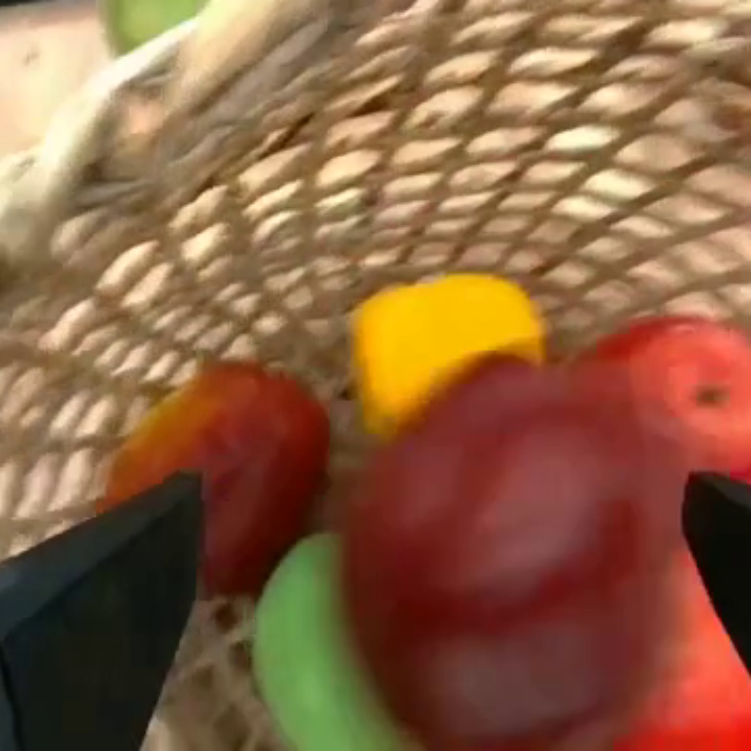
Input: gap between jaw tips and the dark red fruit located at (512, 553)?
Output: approx. 0.050 m
